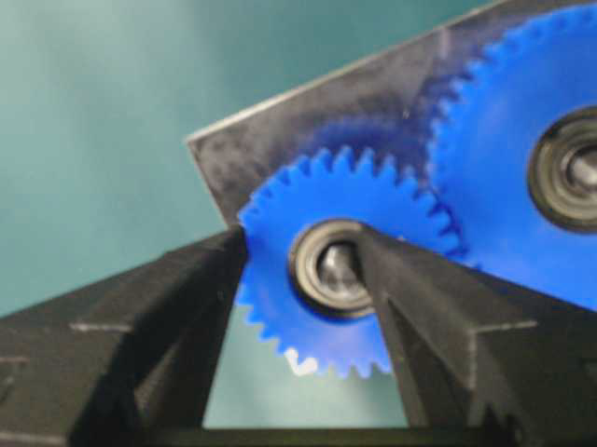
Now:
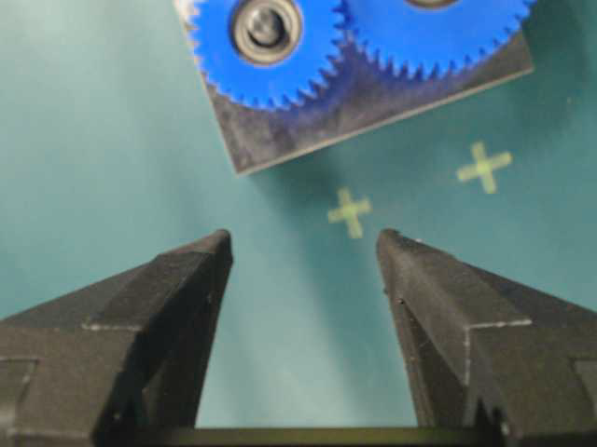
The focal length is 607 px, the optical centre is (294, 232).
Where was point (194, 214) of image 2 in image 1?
[244, 388]
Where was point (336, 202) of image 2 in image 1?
hidden
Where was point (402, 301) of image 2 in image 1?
on the gripper
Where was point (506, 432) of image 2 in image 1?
on the gripper
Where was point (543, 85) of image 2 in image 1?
out of view
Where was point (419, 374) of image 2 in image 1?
on the gripper
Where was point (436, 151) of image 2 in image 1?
hidden
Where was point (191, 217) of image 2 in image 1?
[241, 391]
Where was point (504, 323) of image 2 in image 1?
on the gripper
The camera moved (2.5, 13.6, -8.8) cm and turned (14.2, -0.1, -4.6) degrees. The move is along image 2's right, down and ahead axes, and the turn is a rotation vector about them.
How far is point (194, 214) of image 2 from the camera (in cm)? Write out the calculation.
In image 1: (244, 388)
Lens distortion: small
Corrected for the turn = (244, 388) rotated by (-14.2, 0.1, 4.6) degrees = (220, 558)
Parallax in y = 558 - 214 = 344 px
Pixels from centre = 558 - 232 = 326 px
Depth = (focal length * move down - pixels from centre * move ahead) / parallax = (607 * 13.6 - 326 * (-8.8)) / 344 = (8255.2 - (-2868.8)) / 344 = 11124 / 344 = 32.3 cm
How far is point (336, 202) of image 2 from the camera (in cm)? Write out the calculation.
In image 1: hidden, so can't triangulate
Depth ≈ 31.1 cm
